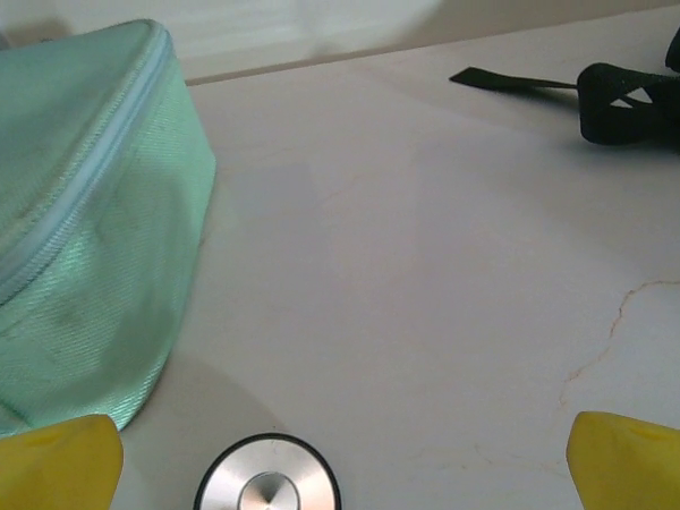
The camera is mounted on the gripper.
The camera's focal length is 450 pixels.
<question>does the round metal disc near 269,499 fall within 4 inches of gripper tips
(yes/no)</question>
<answer>yes</answer>
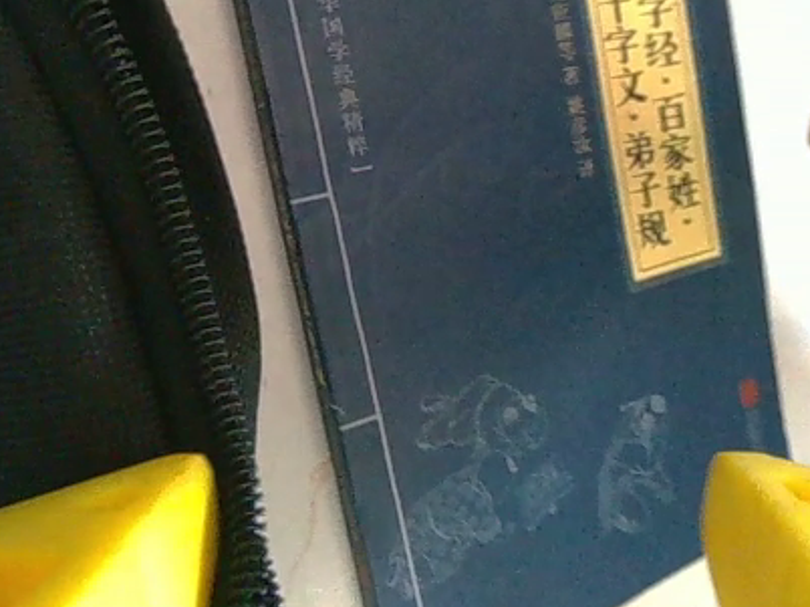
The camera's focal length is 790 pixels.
<question>does the book near 488,283 fall within 1.6 inches of gripper tips
(yes/no)</question>
<answer>no</answer>
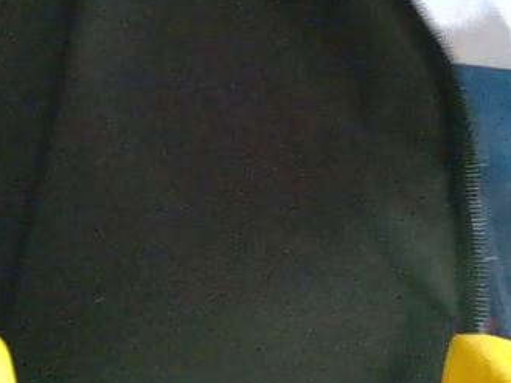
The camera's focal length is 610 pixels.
<question>does the zip near 471,238 fall within 3.3 inches of gripper tips
(yes/no)</question>
<answer>no</answer>
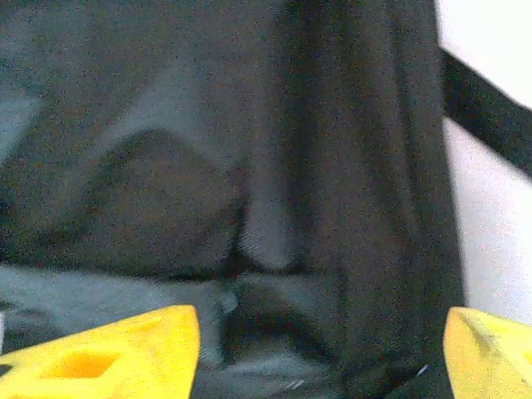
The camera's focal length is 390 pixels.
<question>does the loose black strap fall within 10 inches of gripper tips
(yes/no)</question>
<answer>yes</answer>
